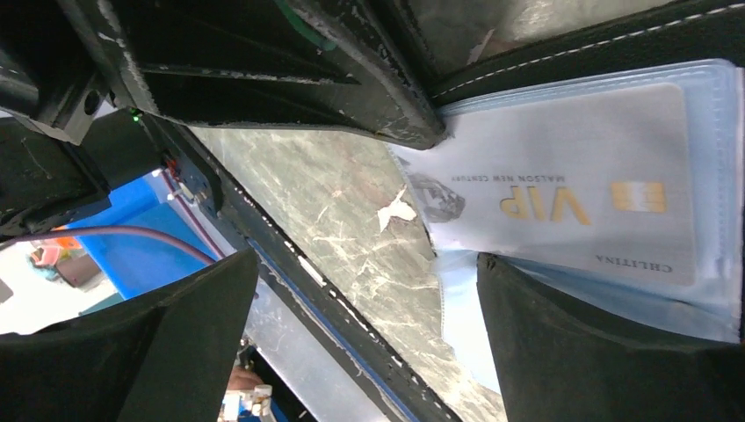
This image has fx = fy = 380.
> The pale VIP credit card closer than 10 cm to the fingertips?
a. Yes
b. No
a
